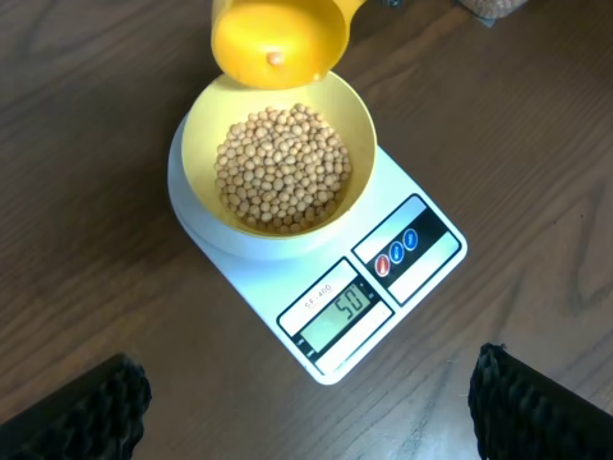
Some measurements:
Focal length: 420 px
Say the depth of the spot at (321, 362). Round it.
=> Approximately 29 centimeters.
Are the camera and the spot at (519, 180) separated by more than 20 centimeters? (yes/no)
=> yes
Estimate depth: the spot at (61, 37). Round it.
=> About 36 centimeters.
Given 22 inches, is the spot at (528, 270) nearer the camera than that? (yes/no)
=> yes
